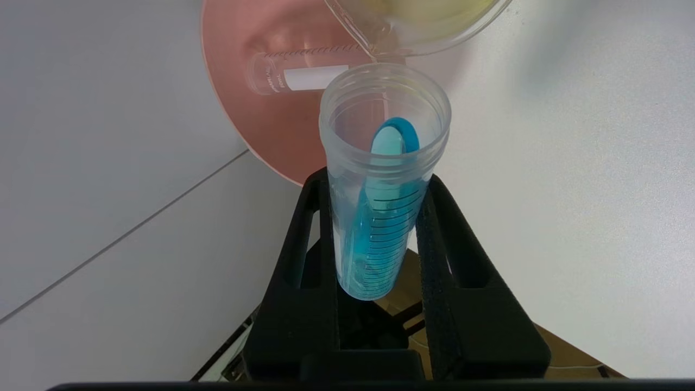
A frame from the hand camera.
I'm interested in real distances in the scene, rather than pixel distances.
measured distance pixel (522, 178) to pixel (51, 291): 38.9 cm
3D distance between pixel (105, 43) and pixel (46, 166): 9.7 cm
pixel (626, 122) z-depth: 19.3 cm
